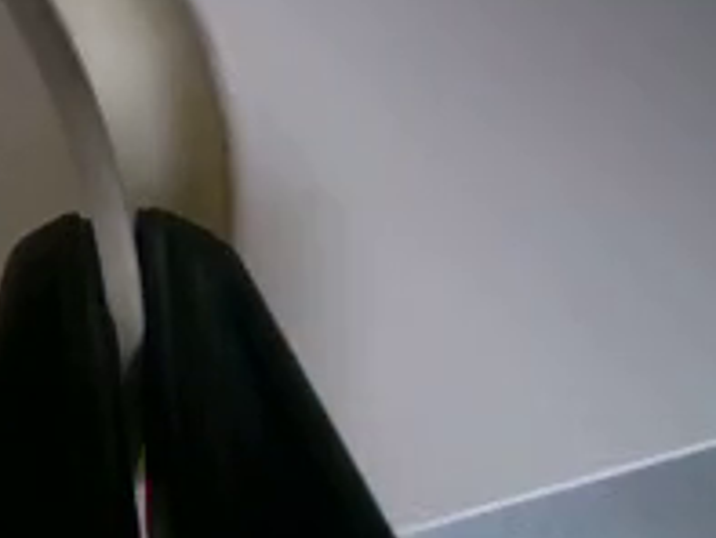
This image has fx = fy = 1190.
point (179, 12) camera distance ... 21 cm
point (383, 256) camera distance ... 20 cm
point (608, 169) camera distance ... 20 cm
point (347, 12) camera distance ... 21 cm
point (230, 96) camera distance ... 21 cm
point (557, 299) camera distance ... 20 cm
